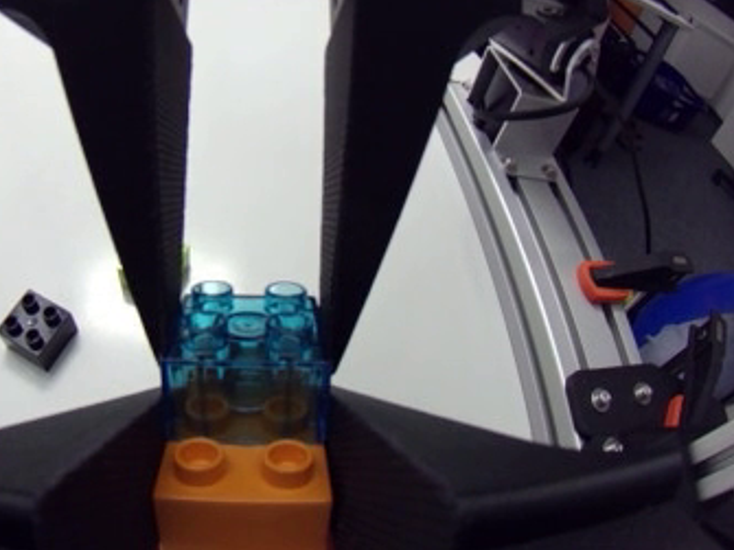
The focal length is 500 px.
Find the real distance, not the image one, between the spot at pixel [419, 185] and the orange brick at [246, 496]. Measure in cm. Around 32.3 centimetres, point to point.
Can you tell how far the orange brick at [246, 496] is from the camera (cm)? Looks like 8.0 centimetres.
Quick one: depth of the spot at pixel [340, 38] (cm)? The spot at pixel [340, 38] sits about 8.5 centimetres away.
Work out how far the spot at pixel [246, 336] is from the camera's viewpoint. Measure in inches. About 4.0 inches from the camera.
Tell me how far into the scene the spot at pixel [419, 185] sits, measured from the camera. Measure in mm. Looks like 379 millimetres.
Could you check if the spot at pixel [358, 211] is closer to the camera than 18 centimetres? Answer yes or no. Yes
